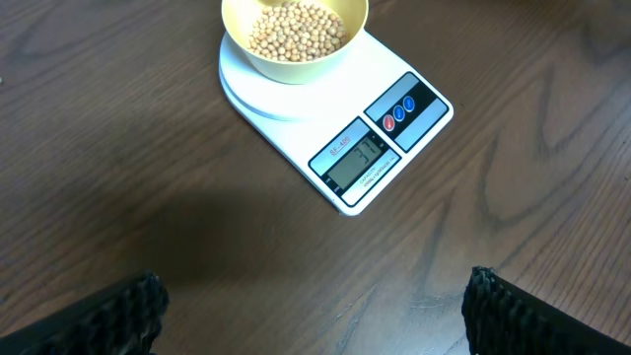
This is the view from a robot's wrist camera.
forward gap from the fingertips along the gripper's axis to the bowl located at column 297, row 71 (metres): 0.193
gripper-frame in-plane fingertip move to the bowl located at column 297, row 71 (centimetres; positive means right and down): (-1.6, -3.6)
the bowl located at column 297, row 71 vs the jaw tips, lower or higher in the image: higher
